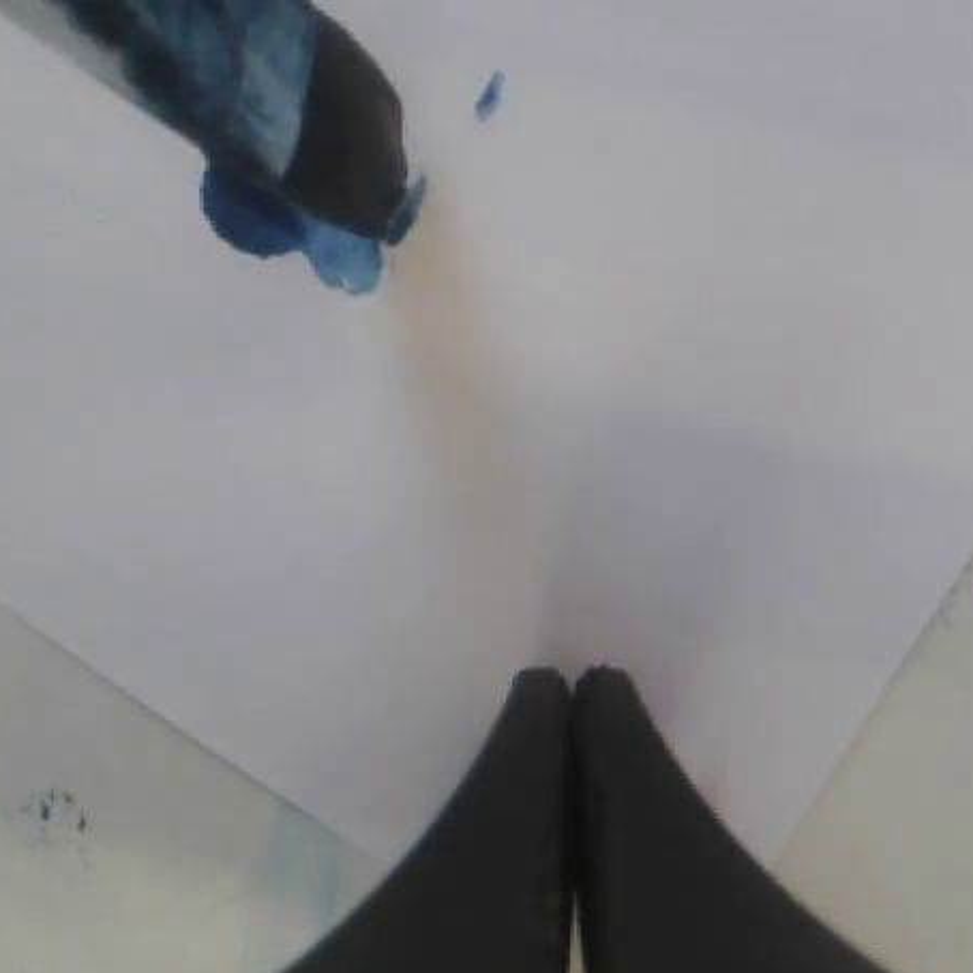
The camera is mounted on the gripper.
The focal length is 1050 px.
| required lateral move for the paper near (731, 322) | right |
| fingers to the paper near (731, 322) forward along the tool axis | 3cm |
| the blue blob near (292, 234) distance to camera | 13cm |
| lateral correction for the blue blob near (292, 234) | left |
